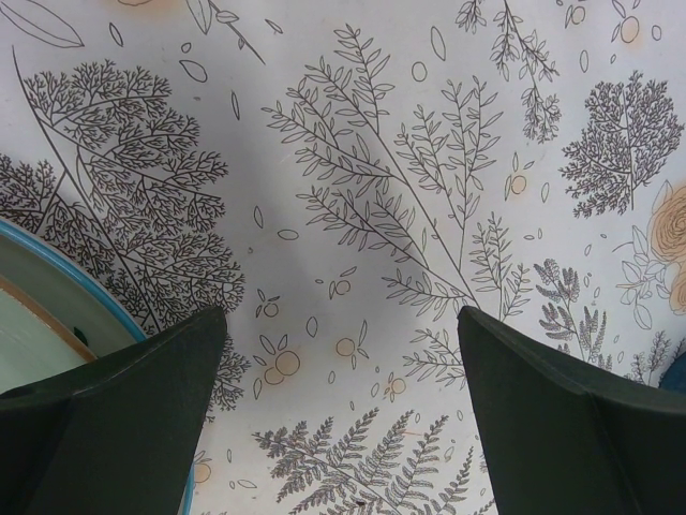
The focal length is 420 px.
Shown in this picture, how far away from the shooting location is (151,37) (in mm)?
121

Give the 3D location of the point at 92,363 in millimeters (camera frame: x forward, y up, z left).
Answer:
(92, -22, 55)

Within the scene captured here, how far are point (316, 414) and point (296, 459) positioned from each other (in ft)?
0.078

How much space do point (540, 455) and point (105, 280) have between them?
0.135 meters

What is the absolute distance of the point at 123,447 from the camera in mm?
81

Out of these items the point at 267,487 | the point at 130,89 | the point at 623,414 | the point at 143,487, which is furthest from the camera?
the point at 267,487

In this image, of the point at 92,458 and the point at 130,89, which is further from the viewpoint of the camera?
the point at 130,89

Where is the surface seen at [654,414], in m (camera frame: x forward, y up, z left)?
(0.056, -0.020, -0.042)

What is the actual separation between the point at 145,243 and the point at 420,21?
118 mm

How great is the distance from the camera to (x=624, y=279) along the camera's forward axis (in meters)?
0.205

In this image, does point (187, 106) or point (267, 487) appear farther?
point (267, 487)

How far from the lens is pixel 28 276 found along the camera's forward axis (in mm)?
122

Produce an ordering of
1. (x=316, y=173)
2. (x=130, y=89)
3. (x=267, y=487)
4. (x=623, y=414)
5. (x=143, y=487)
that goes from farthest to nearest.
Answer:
(x=267, y=487) → (x=316, y=173) → (x=130, y=89) → (x=143, y=487) → (x=623, y=414)

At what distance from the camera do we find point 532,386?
91mm

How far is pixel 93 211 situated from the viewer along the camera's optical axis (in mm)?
131

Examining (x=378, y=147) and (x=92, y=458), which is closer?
(x=92, y=458)

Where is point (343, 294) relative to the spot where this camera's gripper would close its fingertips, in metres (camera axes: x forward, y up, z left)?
(0.015, 0.007, -0.001)

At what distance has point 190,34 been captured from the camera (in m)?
0.123

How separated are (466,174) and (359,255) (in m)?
0.052

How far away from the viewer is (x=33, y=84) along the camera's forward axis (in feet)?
0.383

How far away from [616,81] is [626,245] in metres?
0.075

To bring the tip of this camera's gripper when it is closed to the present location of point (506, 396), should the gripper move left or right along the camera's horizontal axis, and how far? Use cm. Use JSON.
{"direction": "right", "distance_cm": 4.2}

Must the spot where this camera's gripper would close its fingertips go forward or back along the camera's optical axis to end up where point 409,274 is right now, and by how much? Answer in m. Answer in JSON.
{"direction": "forward", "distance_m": 0.021}

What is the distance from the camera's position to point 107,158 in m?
0.128

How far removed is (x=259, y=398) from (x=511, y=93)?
0.153 m

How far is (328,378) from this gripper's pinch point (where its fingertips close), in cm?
3.9

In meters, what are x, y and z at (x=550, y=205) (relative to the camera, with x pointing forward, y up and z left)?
(0.178, 0.024, -0.088)
